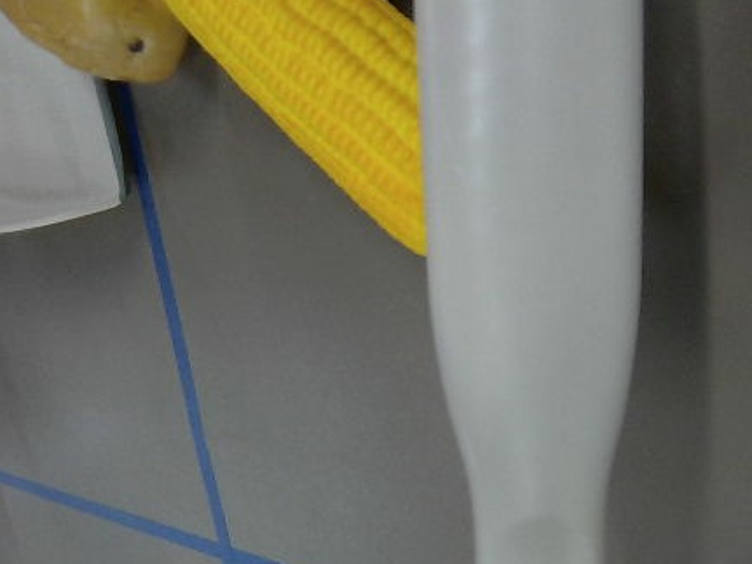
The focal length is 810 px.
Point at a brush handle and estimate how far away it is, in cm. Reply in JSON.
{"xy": [529, 46], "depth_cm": 11.2}
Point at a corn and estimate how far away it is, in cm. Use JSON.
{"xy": [304, 37], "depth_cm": 22.6}
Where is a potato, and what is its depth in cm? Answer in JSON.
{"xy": [95, 14], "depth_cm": 27.9}
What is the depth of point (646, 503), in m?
0.26
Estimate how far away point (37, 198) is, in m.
0.40
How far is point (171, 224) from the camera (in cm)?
36.2
